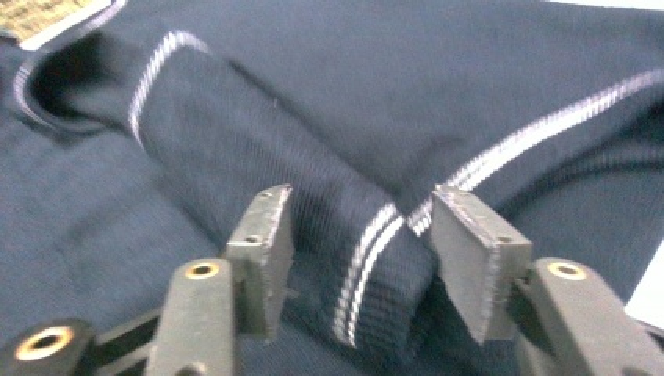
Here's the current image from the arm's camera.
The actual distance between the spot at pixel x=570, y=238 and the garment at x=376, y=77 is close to 13 centimetres.
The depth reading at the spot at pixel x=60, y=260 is 17 centimetres.
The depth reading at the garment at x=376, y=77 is 20 centimetres.
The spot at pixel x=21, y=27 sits 36 centimetres from the camera.
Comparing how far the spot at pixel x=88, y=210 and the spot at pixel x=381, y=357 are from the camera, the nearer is the spot at pixel x=381, y=357.
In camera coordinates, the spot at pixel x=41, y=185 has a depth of 20 centimetres.
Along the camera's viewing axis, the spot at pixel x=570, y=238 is 12 centimetres out.
